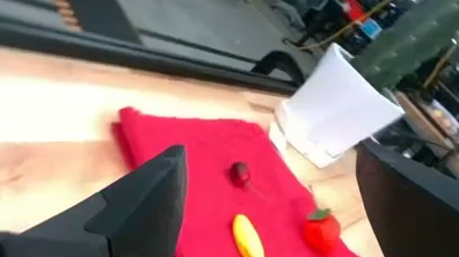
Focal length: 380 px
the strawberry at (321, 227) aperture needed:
4 cm
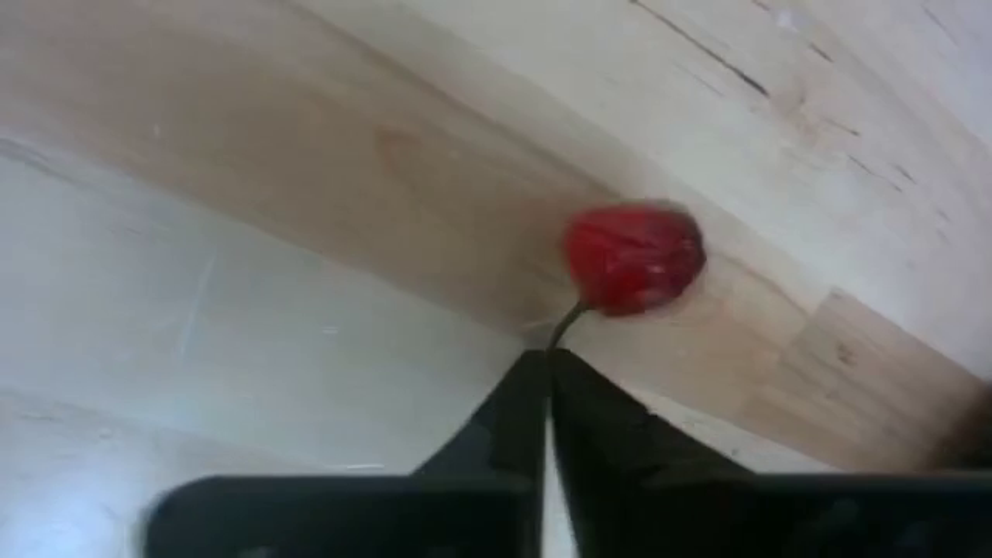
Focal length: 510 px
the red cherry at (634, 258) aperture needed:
3 cm
